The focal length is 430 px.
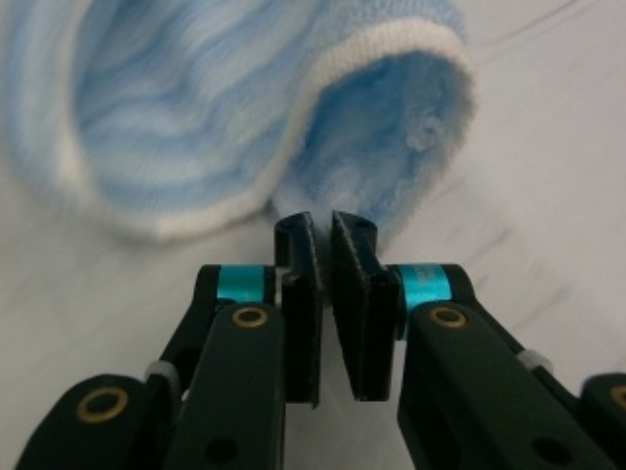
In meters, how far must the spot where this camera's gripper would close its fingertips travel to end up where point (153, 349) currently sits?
0.071

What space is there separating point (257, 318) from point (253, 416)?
0.022m

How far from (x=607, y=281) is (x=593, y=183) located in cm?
3.9

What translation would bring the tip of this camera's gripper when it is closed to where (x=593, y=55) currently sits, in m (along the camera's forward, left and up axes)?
(0.082, -0.122, 0.084)

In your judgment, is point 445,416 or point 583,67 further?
point 583,67

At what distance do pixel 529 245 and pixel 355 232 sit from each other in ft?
0.304

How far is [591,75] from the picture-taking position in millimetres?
190

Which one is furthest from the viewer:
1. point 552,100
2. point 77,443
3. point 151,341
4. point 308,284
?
point 552,100

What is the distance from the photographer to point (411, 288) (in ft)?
0.269

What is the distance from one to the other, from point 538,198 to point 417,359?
0.402 ft

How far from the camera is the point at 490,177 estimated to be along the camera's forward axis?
0.169 meters

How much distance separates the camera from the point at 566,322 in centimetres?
14.5

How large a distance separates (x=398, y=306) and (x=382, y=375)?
0.013 metres

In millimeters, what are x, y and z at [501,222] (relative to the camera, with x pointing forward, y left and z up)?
(161, -68, 5)

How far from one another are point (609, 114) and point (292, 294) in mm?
171

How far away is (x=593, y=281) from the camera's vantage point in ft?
0.494

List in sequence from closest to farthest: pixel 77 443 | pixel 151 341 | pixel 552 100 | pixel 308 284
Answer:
pixel 77 443 → pixel 308 284 → pixel 151 341 → pixel 552 100

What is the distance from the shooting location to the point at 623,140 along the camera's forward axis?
175 millimetres

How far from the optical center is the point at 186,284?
151 mm

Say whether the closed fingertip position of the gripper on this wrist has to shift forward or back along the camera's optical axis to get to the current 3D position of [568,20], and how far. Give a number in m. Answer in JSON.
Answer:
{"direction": "forward", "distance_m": 0.092}

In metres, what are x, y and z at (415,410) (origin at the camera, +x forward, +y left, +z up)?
(0.071, -0.016, -0.028)

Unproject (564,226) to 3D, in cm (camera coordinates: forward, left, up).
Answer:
(16.0, -9.0, 0.3)

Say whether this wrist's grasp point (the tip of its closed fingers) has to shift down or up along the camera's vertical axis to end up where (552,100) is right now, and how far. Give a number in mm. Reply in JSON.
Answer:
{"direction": "up", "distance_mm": 62}

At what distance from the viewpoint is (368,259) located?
0.274 feet

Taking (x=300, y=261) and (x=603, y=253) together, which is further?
(x=603, y=253)

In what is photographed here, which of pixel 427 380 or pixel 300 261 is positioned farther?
pixel 300 261

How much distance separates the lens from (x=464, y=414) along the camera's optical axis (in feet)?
0.174
